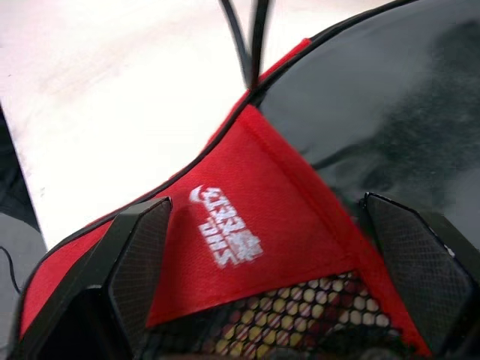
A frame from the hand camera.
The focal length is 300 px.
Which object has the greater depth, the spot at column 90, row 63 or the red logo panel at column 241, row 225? The spot at column 90, row 63
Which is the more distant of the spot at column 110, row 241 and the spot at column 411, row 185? The spot at column 411, row 185
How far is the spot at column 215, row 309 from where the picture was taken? 9.5 cm
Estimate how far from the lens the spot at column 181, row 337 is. 9.6 cm
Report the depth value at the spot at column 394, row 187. 10.1 cm
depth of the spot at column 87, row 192 15.3 cm
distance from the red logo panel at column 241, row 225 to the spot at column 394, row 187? 5.5 cm
